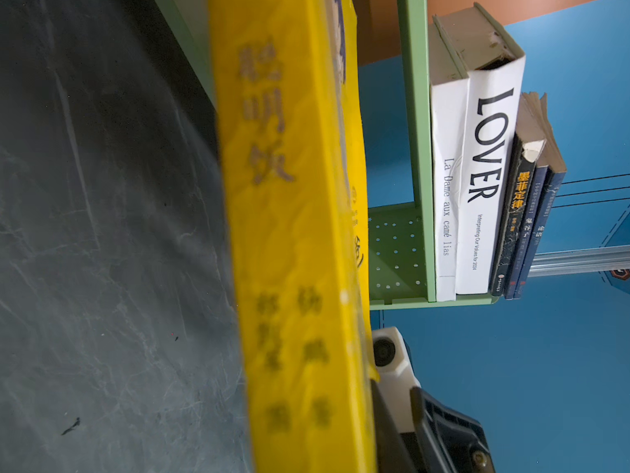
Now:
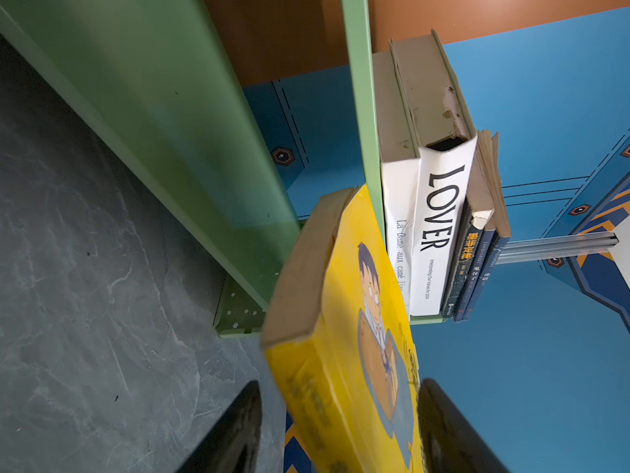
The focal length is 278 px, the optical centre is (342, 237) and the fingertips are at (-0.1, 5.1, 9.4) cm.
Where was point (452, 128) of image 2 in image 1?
[499, 52]
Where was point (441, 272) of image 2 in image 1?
[490, 232]
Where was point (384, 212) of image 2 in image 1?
[432, 149]
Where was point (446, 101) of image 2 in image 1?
[492, 39]
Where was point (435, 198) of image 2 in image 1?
[484, 129]
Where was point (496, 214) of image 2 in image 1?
[548, 147]
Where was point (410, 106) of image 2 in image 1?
[457, 50]
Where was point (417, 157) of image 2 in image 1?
[465, 78]
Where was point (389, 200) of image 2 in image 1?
[437, 133]
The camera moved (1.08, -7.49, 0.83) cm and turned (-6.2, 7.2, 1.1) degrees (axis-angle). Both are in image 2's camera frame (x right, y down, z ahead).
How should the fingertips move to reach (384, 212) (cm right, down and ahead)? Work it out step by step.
Match in image 1: (432, 149)
Lens distortion: small
Without the rotation = (432, 149) rotated by (6.2, -7.2, -1.1) degrees = (396, 117)
Shift in y = 117 - 212 = -95 px
Pixels from centre = 117 - 237 = -120 px
Depth = (focal length * move down - pixels from centre * move ahead) / shift = (278 * (-7.49) - (-120) * 0.83) / (-95) = (-2082.22 - (-99.6)) / (-95) = -1982.62 / (-95) = 20.9 cm
Right of the camera ≈ 3.2 cm
Down from the camera ≈ -1.7 cm
From the fingertips = (right, down, depth) - fingertips = (3.2, -1.7, 20.9) - (-0.1, 5.1, 9.4) = (3.3, -6.8, 11.5) cm
Is that point where the fingertips would close? no
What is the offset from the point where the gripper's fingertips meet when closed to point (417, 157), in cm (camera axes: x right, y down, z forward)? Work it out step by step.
Match in image 1: (465, 78)
Lens distortion: small
Without the rotation = (465, 78) rotated by (6.2, -7.2, -1.1) degrees = (429, 42)
Shift in y = 42 - 157 = -115 px
Pixels from centre = 42 - 237 = -195 px
Depth = (focal length * move down - pixels from centre * move ahead) / shift = (278 * (-7.49) - (-195) * 0.83) / (-115) = (-2082.22 - (-161.85)) / (-115) = -1920.37 / (-115) = 16.7 cm
Right of the camera ≈ 4.5 cm
Down from the camera ≈ -4.5 cm
From the fingertips = (right, down, depth) - fingertips = (4.5, -4.5, 16.7) - (-0.1, 5.1, 9.4) = (4.6, -9.6, 7.3) cm
Is that point where the fingertips would close? no
